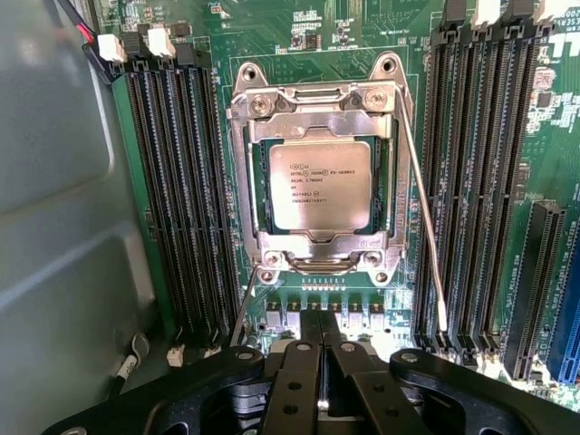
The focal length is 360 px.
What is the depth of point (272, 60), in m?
0.147
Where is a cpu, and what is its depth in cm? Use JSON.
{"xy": [319, 186], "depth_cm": 15.5}
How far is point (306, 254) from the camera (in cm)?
16.8
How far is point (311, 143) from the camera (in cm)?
15.0
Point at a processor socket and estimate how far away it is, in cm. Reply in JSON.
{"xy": [313, 123], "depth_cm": 14.7}
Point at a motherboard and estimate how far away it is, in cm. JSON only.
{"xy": [299, 37], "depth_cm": 14.3}
